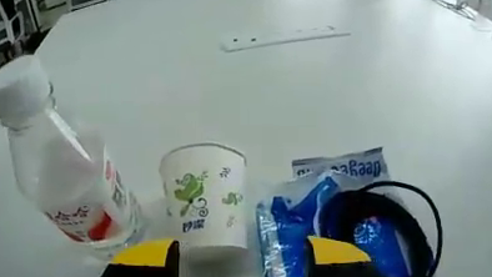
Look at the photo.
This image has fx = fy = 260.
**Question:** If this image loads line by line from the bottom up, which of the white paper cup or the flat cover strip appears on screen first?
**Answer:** the white paper cup

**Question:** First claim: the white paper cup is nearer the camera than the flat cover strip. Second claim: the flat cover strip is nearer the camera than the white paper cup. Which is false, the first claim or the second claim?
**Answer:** the second claim

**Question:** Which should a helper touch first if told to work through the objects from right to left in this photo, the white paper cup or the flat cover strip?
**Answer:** the flat cover strip

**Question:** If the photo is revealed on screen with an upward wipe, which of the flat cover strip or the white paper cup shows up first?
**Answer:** the white paper cup

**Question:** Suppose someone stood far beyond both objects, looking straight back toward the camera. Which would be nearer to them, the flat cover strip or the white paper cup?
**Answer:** the flat cover strip

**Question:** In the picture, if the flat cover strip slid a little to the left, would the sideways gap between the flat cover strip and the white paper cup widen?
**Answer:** no

